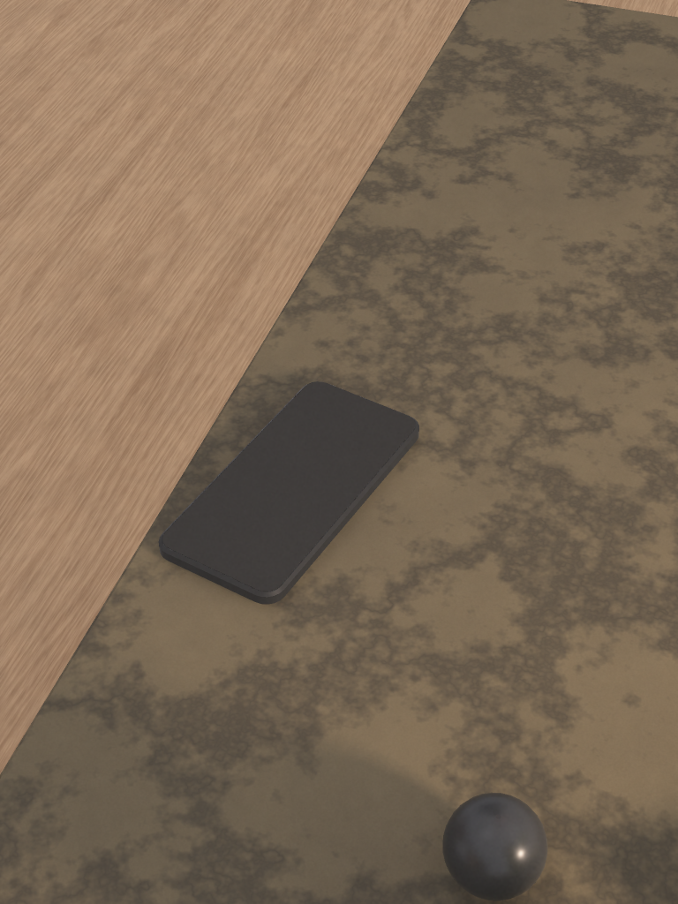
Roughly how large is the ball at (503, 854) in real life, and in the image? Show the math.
True size ≈ 3.9 cm
Edges: (457, 808), (532, 884)
Size in the image = sqrt((532 - 457)^2 + (884 - 808)^2) = 107 px
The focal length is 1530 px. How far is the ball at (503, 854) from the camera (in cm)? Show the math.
Depth = focal length * true size / size in the image = 1530 * 3.9 / 107 = 55.8 cm
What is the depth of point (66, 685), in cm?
66.4
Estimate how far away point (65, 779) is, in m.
0.629
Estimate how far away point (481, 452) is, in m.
0.770
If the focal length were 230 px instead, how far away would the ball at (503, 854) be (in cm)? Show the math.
Depth = focal length * true size / size in the image = 230 * 3.9 / 107 = 8.4 cm
